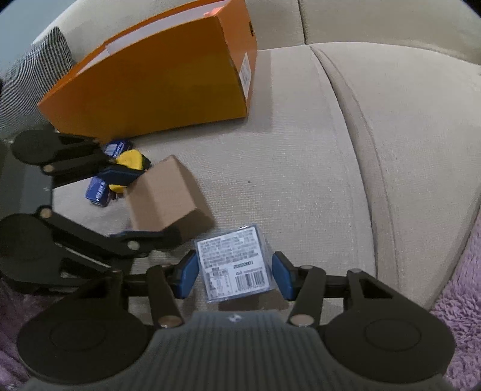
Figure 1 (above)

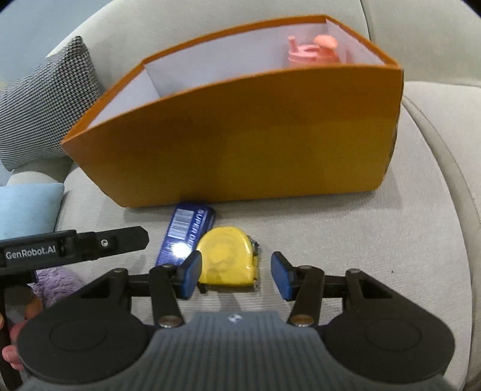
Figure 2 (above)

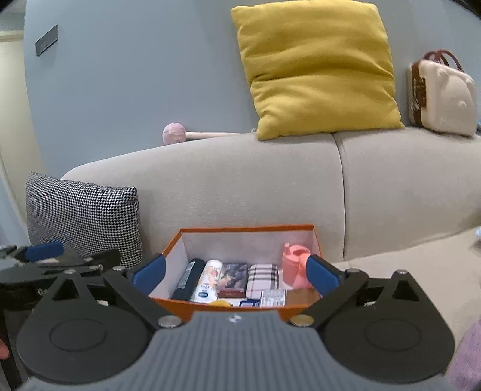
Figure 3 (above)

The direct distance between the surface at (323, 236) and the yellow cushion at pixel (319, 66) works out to 398 mm.
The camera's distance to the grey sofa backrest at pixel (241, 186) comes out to 499 mm.
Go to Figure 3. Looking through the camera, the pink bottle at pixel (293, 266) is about 406 mm away.
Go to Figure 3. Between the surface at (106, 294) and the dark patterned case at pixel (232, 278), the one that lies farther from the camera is the dark patterned case at pixel (232, 278).
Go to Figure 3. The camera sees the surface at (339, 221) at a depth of 481 mm.
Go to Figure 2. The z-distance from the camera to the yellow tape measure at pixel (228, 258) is 165 mm.
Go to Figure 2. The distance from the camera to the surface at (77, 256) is 109 mm.
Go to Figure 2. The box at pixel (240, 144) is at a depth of 149 mm.
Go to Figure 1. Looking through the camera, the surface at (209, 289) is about 121 mm away.
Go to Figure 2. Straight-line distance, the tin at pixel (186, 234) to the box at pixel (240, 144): 98 mm.
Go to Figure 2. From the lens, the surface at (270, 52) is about 254 mm away.
